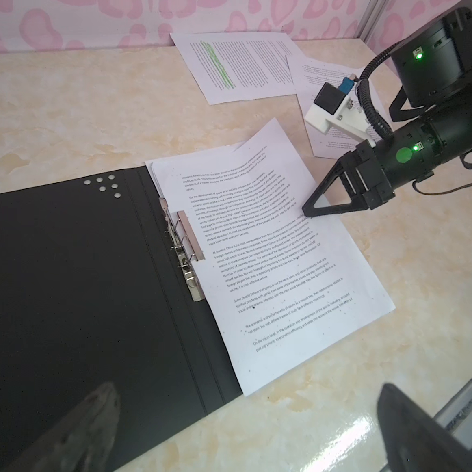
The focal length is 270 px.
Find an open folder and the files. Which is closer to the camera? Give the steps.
Open folder: pixel (13, 295), depth ~ 27.7 cm
Files: pixel (287, 274), depth ~ 35.7 cm
Compare the depths: 27.7 < 35.7
Answer: open folder
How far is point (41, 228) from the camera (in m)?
0.315
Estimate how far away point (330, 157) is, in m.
0.489
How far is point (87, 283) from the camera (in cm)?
29.8
